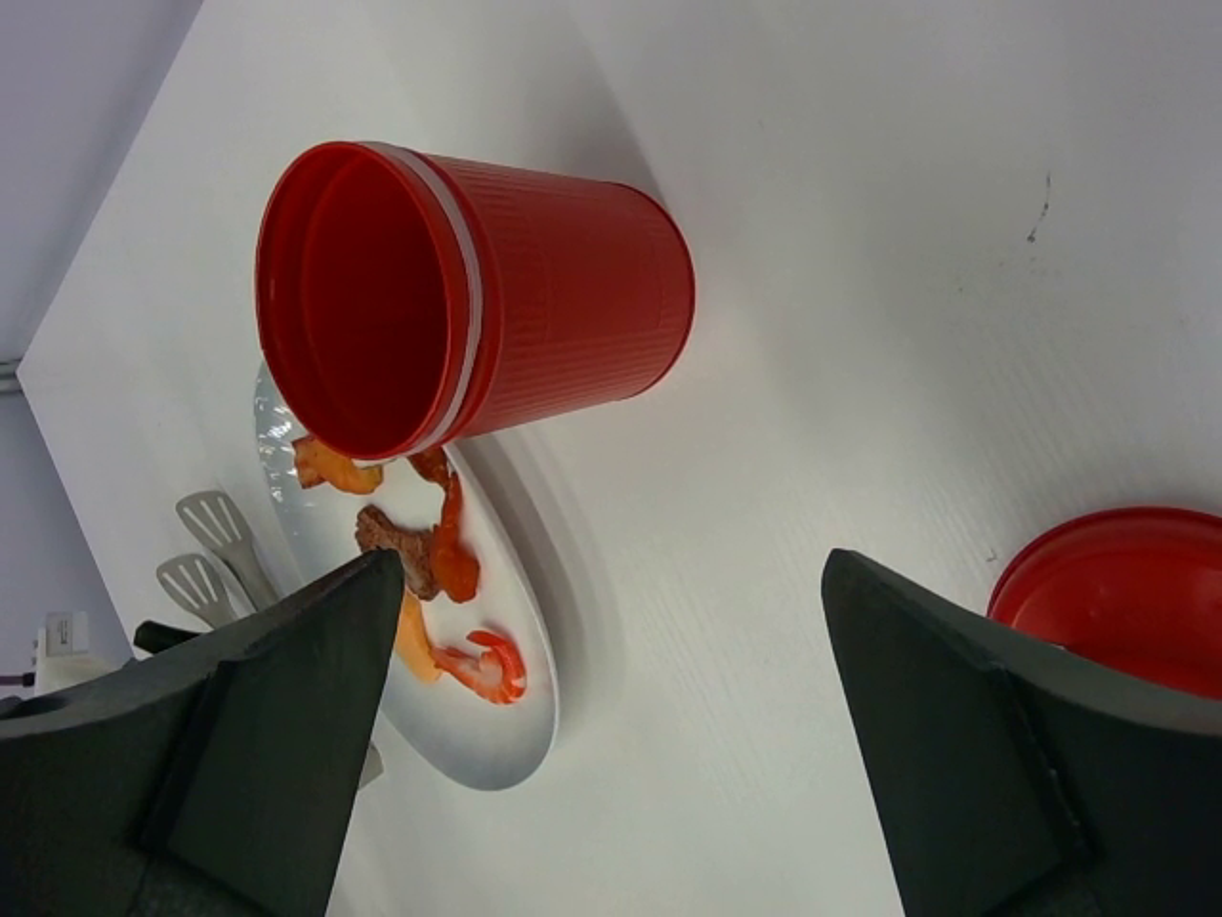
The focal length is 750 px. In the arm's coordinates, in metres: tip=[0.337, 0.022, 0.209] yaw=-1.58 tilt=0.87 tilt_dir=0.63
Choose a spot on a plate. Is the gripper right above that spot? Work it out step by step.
Plate: pixel (501, 736)
Going straight down, the gripper lands at: (889, 430)
Gap right in the image: about -0.217 m
Gap up in the image: about -0.207 m
Image right, in the arm's axes = (cos(yaw), sin(yaw)) = (cos(-1.58), sin(-1.58)) = (-0.009, -1.000)
Image up, in the arm's axes = (-sin(yaw), cos(yaw)) = (1.000, -0.009)
Move = gap right * image right + gap up * image up = -0.217 * (-0.009, -1.000) + (-0.207) * (1.000, -0.009) = (-0.205, 0.219) m
Goal = tip + move = (0.337, 0.022) + (-0.205, 0.219) = (0.132, 0.241) m
Distance to move = sqrt((-0.205)^2 + 0.219^2) = 0.300 m
Lined up (within 0.02 m)? 0.300 >= 0.02, so no
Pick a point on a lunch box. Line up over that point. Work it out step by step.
Lunch box: pixel (478, 297)
Going straight down, the gripper lands at: (889, 430)
Gap right in the image: about -0.086 m
Gap up in the image: about 0.053 m
Image right, in the arm's axes = (cos(yaw), sin(yaw)) = (cos(-1.58), sin(-1.58)) = (-0.009, -1.000)
Image up, in the arm's axes = (-sin(yaw), cos(yaw)) = (1.000, -0.009)
Move = gap right * image right + gap up * image up = -0.086 * (-0.009, -1.000) + 0.053 * (1.000, -0.009) = (0.054, 0.086) m
Goal = tip + move = (0.337, 0.022) + (0.054, 0.086) = (0.391, 0.108) m
Distance to move = sqrt(0.054^2 + 0.086^2) = 0.102 m
Lined up before the move (within 0.02 m)? 0.102 >= 0.02, so no
